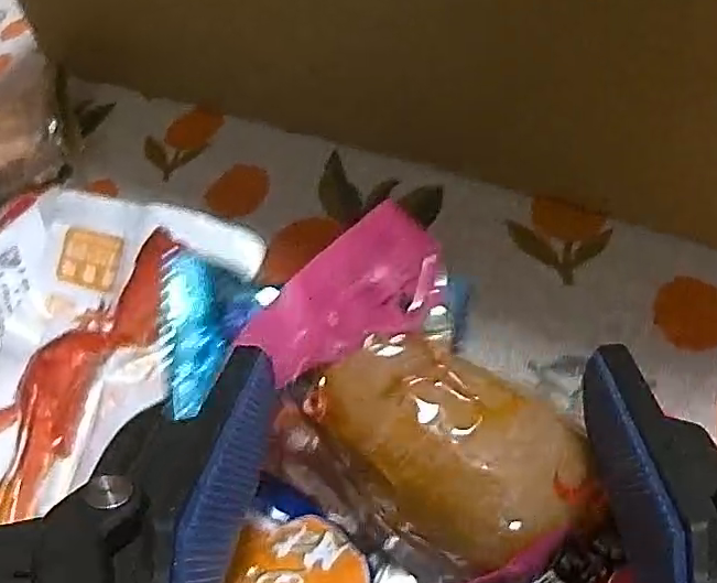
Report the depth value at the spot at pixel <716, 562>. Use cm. 6.9 cm
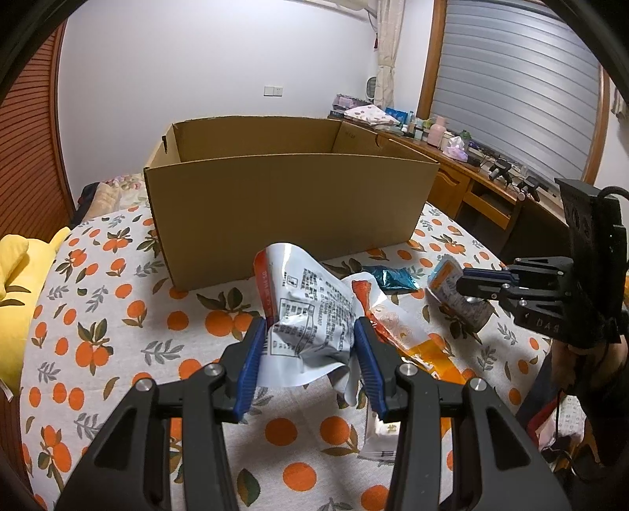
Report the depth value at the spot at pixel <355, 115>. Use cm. 170.7 cm
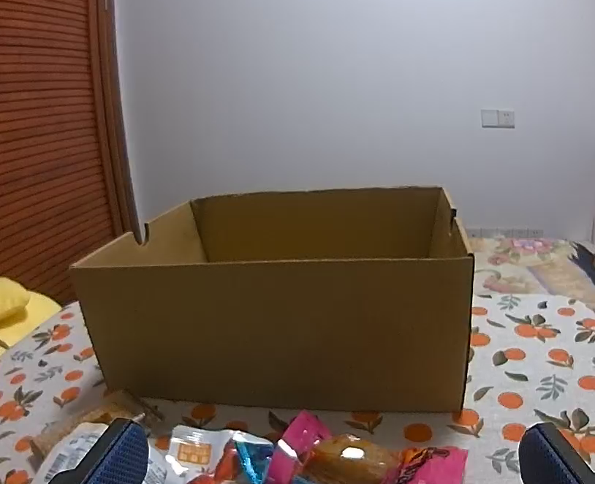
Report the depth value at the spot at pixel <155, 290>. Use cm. 31.7 cm
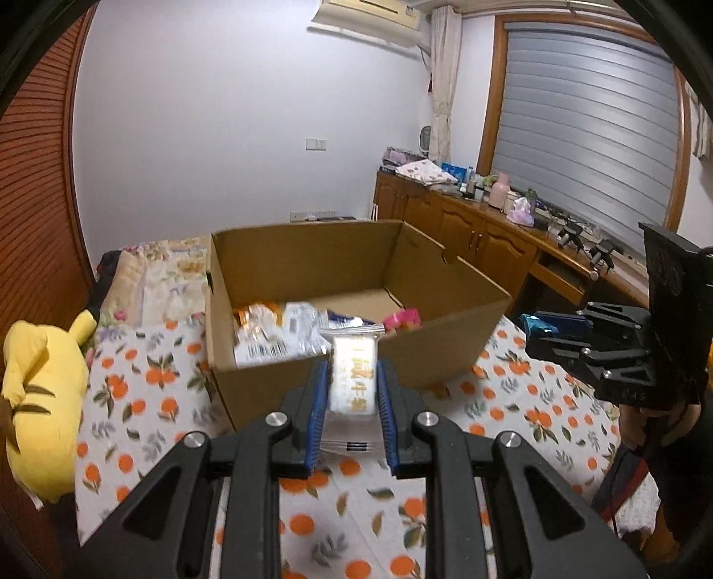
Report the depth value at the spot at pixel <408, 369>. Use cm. 25.0 cm
